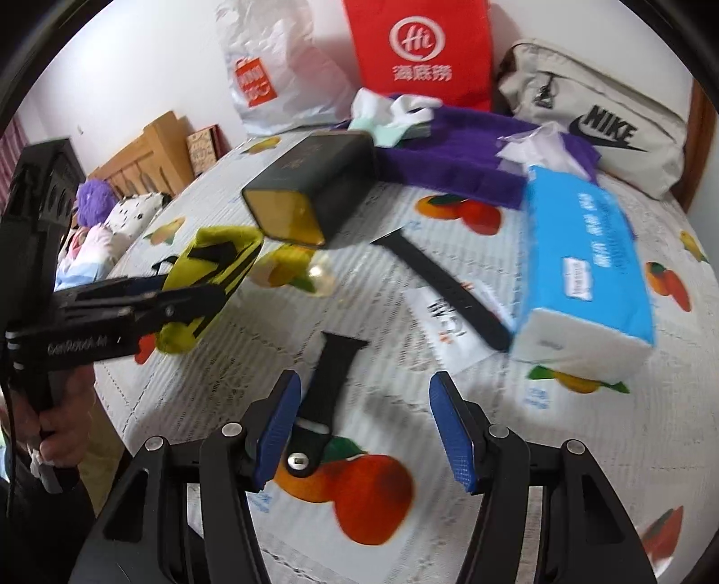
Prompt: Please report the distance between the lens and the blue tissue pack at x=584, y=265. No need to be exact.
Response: 114 mm

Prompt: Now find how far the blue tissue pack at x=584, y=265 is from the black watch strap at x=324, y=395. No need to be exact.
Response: 168 mm

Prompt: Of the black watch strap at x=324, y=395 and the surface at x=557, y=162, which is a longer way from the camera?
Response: The surface at x=557, y=162

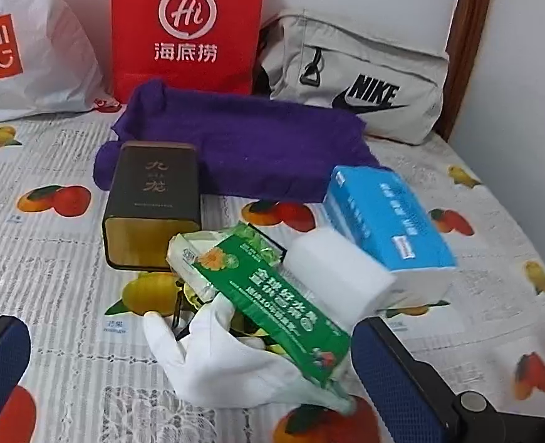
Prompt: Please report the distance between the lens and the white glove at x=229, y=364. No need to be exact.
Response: 217 mm

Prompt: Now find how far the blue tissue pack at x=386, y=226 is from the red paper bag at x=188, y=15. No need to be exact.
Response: 406 mm

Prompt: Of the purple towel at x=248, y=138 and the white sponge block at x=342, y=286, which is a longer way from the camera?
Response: The purple towel

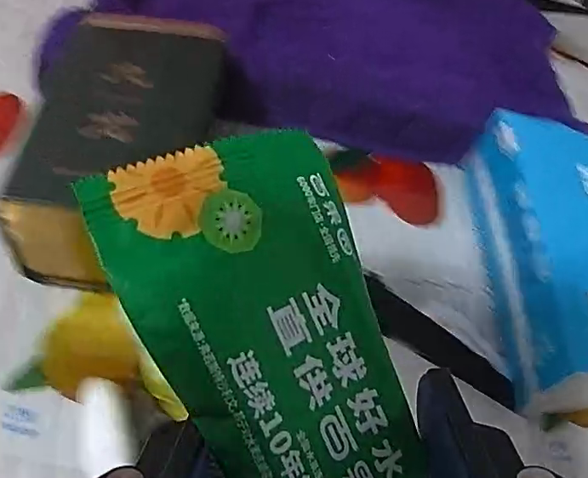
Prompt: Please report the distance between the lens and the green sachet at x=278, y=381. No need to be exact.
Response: 93 mm

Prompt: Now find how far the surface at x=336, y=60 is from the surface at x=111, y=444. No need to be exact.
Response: 275 mm

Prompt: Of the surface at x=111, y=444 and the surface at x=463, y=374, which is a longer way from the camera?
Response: The surface at x=463, y=374

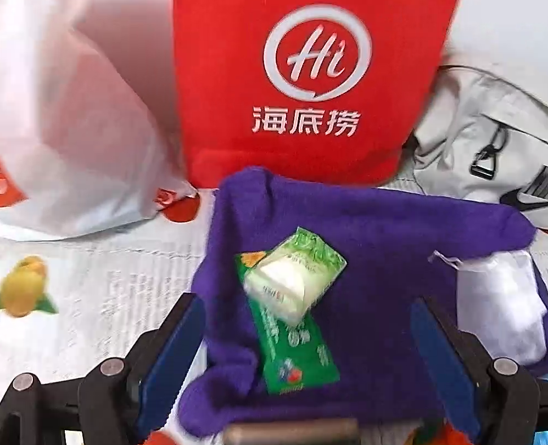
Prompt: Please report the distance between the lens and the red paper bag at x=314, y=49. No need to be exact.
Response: 234 mm

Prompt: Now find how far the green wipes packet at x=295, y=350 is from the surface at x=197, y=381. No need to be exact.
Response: 83 mm

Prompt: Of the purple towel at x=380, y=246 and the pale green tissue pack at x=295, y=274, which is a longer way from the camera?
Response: The purple towel

